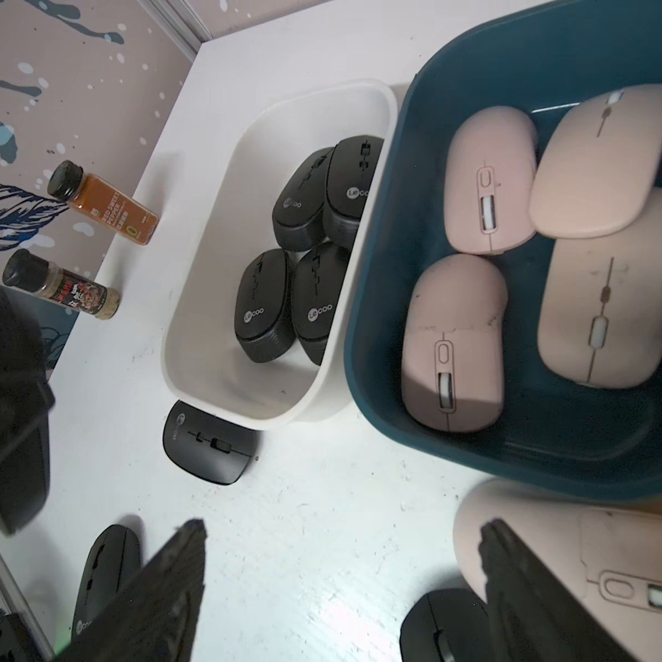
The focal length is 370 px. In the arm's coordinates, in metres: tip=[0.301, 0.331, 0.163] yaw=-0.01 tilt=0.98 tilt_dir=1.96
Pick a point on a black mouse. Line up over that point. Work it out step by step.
Black mouse: pixel (443, 626)
Going straight down, the gripper lands at: (466, 518)
Error right in the image ≈ -0.017 m
Error up in the image ≈ -0.046 m
Image right, in the arm's axes = (cos(yaw), sin(yaw)) = (cos(-0.01), sin(-0.01)) = (1.000, -0.010)
Image up, in the arm's axes = (-sin(yaw), cos(yaw)) = (0.010, 1.000)
Move = error right * image right + error up * image up = -0.017 * (1.000, -0.010) + (-0.046) * (0.010, 1.000) = (-0.017, -0.046) m
Goal = tip + move = (0.301, 0.331) + (-0.017, -0.046) = (0.284, 0.285) m
Length of the move = sqrt((-0.017)^2 + (-0.046)^2) = 0.049 m
Lined up before the move (within 0.02 m)? 0.049 >= 0.02, so no
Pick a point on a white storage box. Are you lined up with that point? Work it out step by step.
White storage box: pixel (204, 346)
Going straight down, the gripper lands at: (466, 518)
Error right in the image ≈ -0.200 m
Error up in the image ≈ 0.121 m
Image right, in the arm's axes = (cos(yaw), sin(yaw)) = (cos(-0.01), sin(-0.01)) = (1.000, -0.010)
Image up, in the arm's axes = (-sin(yaw), cos(yaw)) = (0.010, 1.000)
Move = error right * image right + error up * image up = -0.200 * (1.000, -0.010) + 0.121 * (0.010, 1.000) = (-0.199, 0.123) m
Goal = tip + move = (0.301, 0.331) + (-0.199, 0.123) = (0.102, 0.454) m
Length of the move = sqrt((-0.199)^2 + 0.123^2) = 0.234 m
Lined up (within 0.02 m)? 0.234 >= 0.02, so no
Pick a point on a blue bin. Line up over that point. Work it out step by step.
Blue bin: pixel (576, 439)
Going straight down, the gripper lands at: (466, 518)
Error right in the image ≈ 0.059 m
Error up in the image ≈ 0.037 m
Image right, in the arm's axes = (cos(yaw), sin(yaw)) = (cos(-0.01), sin(-0.01)) = (1.000, -0.010)
Image up, in the arm's axes = (-sin(yaw), cos(yaw)) = (0.010, 1.000)
Move = error right * image right + error up * image up = 0.059 * (1.000, -0.010) + 0.037 * (0.010, 1.000) = (0.059, 0.036) m
Goal = tip + move = (0.301, 0.331) + (0.059, 0.036) = (0.360, 0.367) m
Length of the move = sqrt(0.059^2 + 0.036^2) = 0.069 m
Lined up before the move (within 0.02 m)? 0.069 >= 0.02, so no
